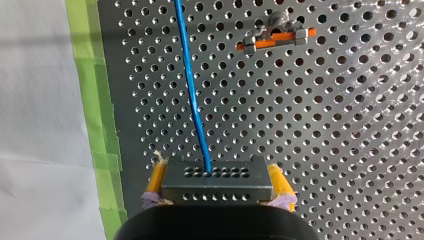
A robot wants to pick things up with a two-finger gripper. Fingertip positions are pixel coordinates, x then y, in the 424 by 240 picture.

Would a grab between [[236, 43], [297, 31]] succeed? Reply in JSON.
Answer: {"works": false, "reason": "finger_hits_object"}

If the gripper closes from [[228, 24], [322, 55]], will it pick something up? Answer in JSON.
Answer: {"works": true}

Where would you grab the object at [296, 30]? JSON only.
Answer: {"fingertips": [[272, 6], [279, 62]]}

